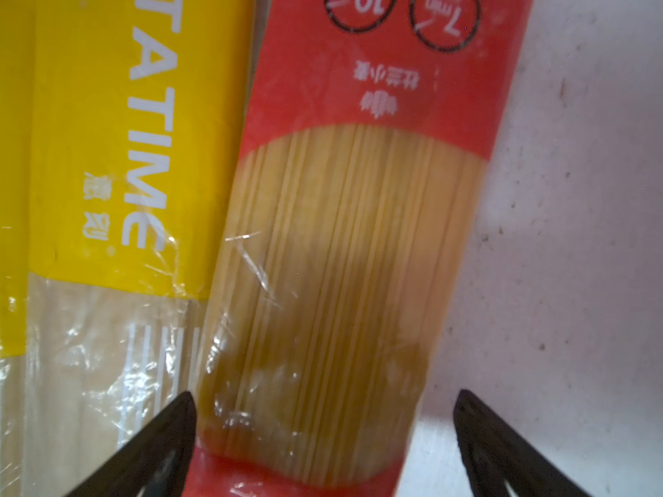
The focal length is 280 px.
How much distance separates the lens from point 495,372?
4.45 inches

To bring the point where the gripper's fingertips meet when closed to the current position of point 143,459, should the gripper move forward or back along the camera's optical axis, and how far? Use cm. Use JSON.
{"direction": "back", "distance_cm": 2.9}

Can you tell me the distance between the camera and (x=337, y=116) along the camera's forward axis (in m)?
0.084

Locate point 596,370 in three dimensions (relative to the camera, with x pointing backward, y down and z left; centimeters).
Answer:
(-10.9, 4.3, -10.0)

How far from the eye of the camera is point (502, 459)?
7.2 cm

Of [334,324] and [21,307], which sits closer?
[334,324]

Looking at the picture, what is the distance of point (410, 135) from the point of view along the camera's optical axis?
0.083m

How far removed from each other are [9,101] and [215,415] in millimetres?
138

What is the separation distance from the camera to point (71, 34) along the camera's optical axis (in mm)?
93

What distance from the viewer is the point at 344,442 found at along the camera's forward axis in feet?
0.302

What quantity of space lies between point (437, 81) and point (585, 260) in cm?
8.4

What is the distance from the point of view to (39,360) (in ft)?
0.344

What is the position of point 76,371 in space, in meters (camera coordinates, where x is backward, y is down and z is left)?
(-0.102, 0.044, 0.097)

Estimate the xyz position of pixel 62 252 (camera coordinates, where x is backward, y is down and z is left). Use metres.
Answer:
(-0.100, 0.001, 0.100)

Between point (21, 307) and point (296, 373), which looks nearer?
point (296, 373)

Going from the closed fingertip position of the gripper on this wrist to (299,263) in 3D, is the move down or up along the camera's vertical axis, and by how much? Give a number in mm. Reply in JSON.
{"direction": "up", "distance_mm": 46}

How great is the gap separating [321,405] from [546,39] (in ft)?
0.466

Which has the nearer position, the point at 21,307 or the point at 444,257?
the point at 444,257

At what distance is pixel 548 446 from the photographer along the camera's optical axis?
0.113 m

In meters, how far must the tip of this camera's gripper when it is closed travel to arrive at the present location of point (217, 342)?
0.040

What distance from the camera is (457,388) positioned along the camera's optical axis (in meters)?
0.115

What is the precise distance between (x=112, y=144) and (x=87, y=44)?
33mm

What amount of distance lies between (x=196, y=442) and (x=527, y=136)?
15.7 cm

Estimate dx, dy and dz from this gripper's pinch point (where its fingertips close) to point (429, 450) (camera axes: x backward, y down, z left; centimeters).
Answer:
(-2.4, 2.9, -4.6)
